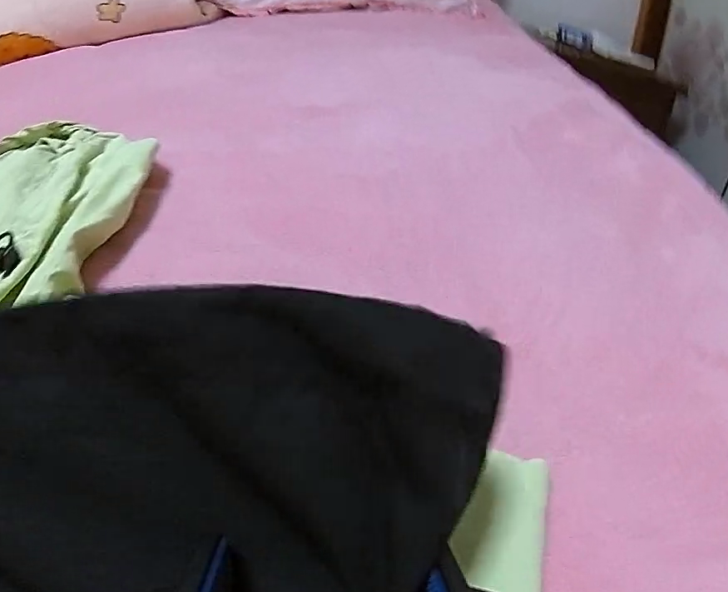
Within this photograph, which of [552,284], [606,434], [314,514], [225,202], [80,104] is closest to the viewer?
[314,514]

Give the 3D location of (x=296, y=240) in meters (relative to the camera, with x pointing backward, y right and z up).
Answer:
(-0.298, -0.039, 0.033)

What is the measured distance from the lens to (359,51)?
0.723 m

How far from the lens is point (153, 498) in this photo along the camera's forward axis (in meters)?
0.130

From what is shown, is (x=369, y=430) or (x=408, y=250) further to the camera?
(x=408, y=250)

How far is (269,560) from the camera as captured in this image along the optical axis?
117mm

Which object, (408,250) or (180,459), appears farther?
(408,250)

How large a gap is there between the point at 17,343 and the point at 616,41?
195.3cm

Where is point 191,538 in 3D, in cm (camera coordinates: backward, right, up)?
(-12.3, -4.8, -6.5)

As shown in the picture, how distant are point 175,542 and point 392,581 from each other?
0.062m

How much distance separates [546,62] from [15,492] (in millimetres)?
936

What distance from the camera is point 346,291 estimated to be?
26.2 centimetres

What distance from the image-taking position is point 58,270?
0.778 feet

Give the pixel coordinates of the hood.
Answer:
[3,231]

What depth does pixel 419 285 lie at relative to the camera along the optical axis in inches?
10.57

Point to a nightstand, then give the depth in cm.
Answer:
(610, 64), 118.1 cm

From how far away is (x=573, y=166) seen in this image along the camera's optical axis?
1.380 ft

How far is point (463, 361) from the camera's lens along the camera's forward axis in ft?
0.462

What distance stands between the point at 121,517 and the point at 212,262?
175 mm
